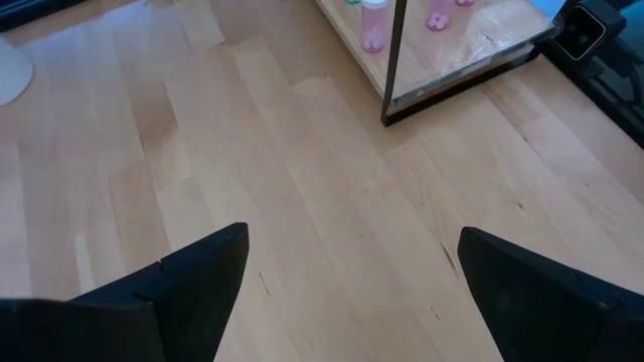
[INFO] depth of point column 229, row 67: 42 centimetres
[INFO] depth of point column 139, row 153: 38 centimetres
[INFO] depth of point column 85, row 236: 34 centimetres
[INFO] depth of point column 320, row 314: 29 centimetres
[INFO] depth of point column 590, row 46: 34 centimetres
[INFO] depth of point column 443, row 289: 29 centimetres
